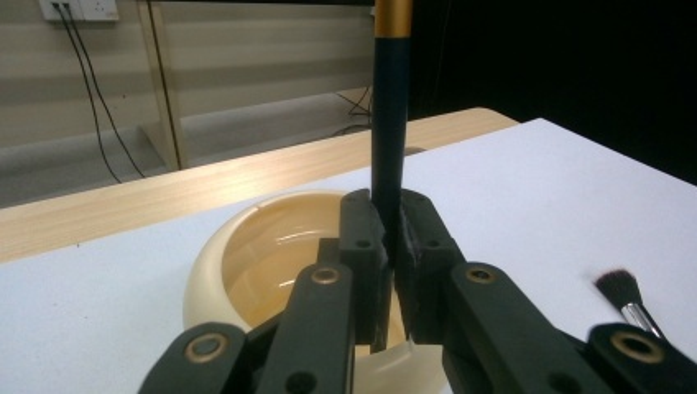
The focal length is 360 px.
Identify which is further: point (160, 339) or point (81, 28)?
point (81, 28)

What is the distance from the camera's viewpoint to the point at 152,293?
219 millimetres

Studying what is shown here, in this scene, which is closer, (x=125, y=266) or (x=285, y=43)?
(x=125, y=266)

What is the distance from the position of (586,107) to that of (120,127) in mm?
1456

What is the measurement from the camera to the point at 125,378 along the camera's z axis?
178mm

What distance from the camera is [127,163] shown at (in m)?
1.317

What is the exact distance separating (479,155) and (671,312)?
0.231 meters

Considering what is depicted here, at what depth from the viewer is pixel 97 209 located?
30.2cm

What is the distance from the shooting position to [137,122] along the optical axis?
1.232 metres

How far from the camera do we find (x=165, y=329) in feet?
0.661

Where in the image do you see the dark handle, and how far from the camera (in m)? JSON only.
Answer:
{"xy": [390, 123], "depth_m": 0.087}

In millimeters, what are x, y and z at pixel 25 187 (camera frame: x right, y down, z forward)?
(-1076, -32, 1178)

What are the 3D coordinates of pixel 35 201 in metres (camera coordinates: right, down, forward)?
(-1.068, 0.012, 1.206)

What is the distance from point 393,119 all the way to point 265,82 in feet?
4.994

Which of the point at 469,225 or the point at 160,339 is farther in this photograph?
the point at 469,225

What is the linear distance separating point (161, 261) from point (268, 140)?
5.228ft

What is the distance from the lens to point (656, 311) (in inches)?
10.22

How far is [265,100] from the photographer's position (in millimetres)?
1535
